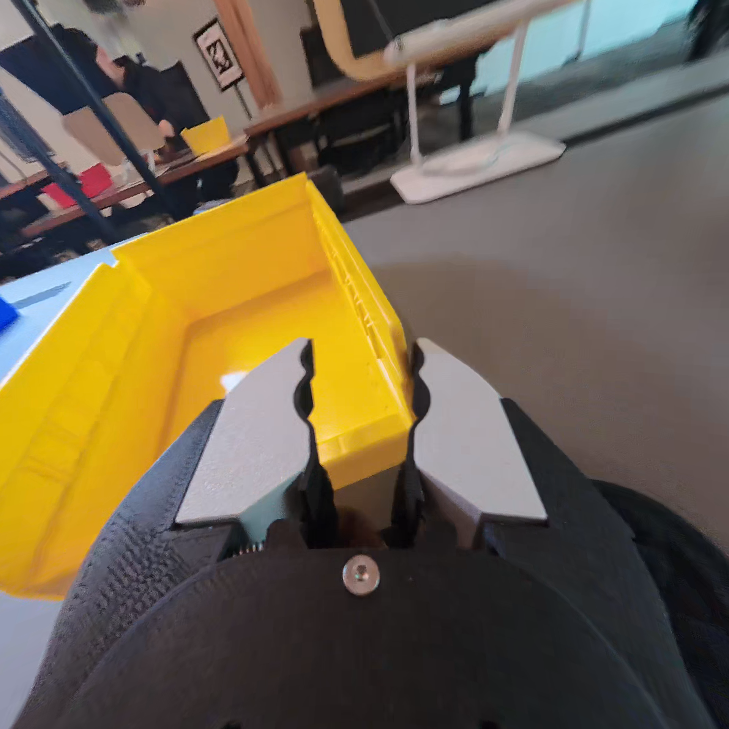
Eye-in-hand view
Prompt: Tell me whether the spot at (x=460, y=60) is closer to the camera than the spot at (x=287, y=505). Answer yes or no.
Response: no

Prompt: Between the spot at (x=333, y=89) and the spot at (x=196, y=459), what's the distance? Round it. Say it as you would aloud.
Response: one hundred ninety-eight centimetres

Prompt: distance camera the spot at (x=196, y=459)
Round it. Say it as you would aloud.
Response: seven centimetres

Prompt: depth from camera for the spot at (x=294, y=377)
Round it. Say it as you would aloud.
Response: ten centimetres

